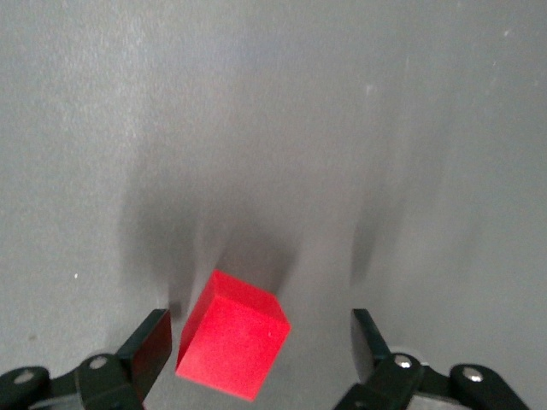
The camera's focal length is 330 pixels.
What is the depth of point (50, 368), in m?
0.149
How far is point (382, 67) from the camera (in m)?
0.164
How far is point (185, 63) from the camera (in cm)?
14.7
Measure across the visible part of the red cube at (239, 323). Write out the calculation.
Real span: about 4.6 cm
Opposite edges: (208, 386), (257, 288)
Apparent span = sqrt((257 - 208)^2 + (386 - 288)^2) = 110 px
